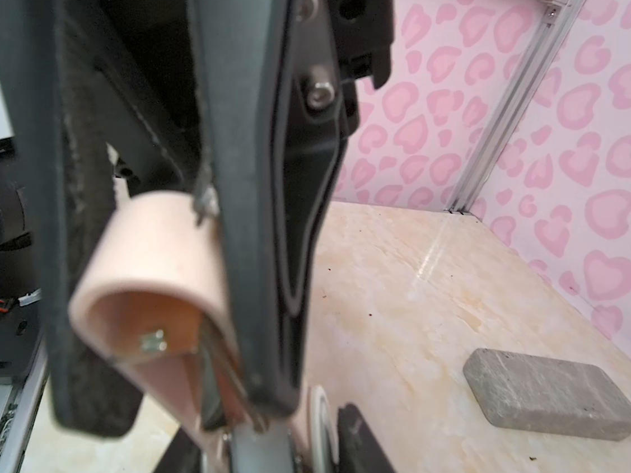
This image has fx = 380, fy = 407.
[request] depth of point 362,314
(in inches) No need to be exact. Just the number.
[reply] 19
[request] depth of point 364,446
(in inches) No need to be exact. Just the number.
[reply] 3
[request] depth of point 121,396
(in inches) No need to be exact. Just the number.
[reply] 2
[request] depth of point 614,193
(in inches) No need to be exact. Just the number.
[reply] 25
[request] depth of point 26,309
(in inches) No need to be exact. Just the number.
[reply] 12
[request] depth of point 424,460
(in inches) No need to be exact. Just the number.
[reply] 14
